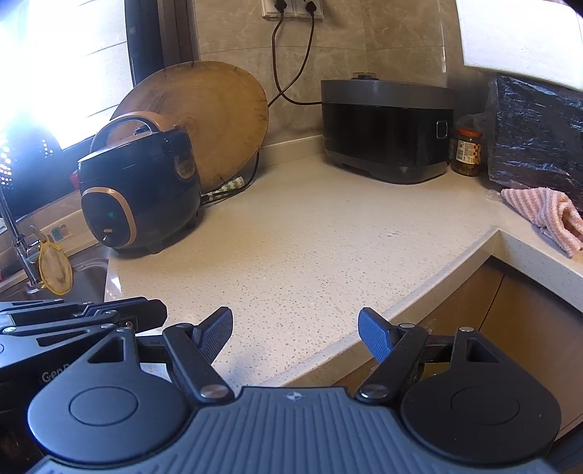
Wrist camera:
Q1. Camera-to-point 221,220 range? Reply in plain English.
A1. Point 221,220 sits 499 mm from the camera.

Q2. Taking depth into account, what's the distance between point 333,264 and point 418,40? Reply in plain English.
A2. Point 418,40 lies at a distance from point 333,264 of about 750 mm.

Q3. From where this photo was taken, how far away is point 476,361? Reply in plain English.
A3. The camera sees point 476,361 at a depth of 69 mm.

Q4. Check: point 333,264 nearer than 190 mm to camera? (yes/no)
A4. No

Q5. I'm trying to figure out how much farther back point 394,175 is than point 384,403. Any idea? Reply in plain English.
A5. Along the optical axis, point 394,175 is offset behind point 384,403 by 493 mm.

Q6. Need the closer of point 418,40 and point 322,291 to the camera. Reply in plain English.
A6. Between point 322,291 and point 418,40, the nearer to the camera turns out to be point 322,291.

